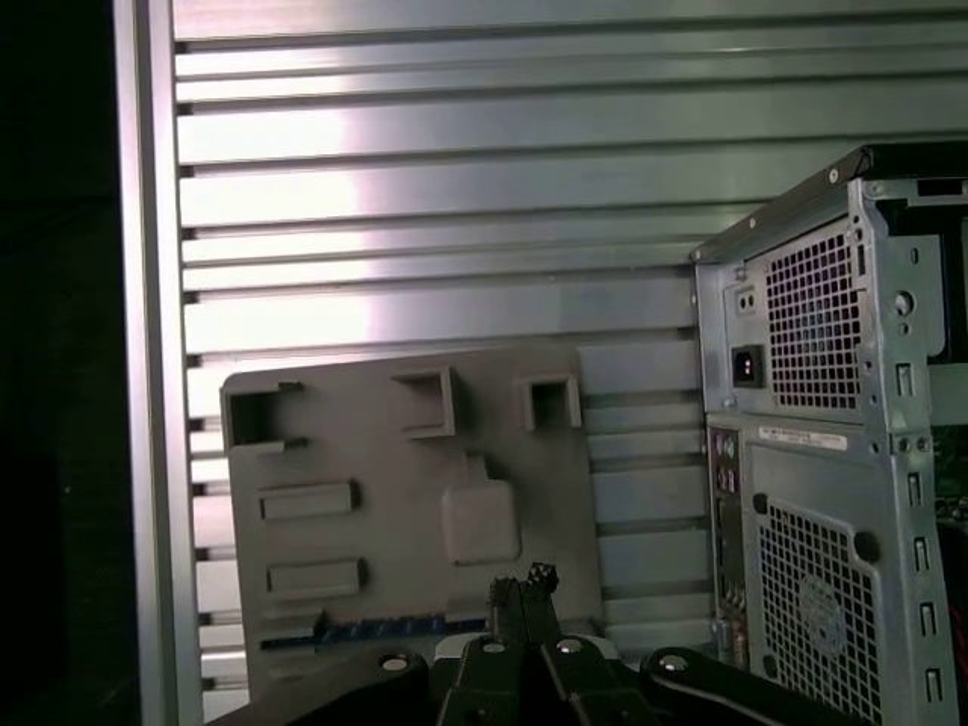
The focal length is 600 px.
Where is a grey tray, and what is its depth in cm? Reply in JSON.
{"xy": [378, 454], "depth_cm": 36.3}
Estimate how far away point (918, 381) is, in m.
0.205
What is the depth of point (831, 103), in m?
0.384
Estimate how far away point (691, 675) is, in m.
0.102
